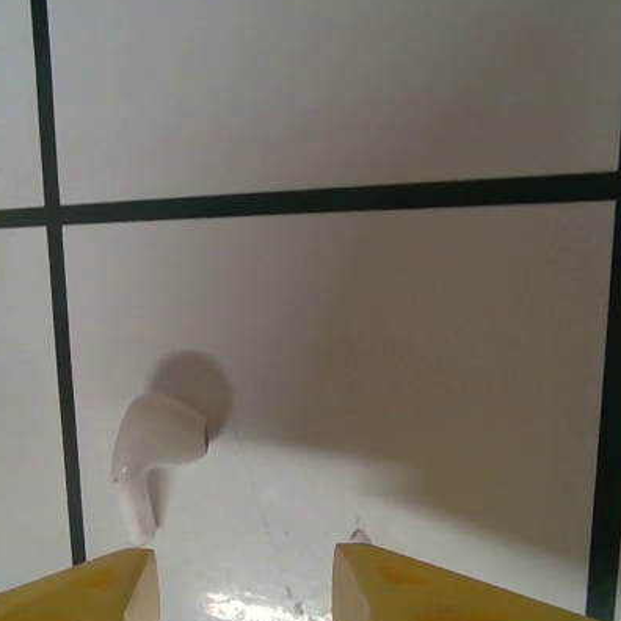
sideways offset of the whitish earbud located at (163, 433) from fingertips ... 15 millimeters left
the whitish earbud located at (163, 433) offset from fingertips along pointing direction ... 33 millimeters
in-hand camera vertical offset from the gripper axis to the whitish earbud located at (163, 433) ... 4 millimeters up
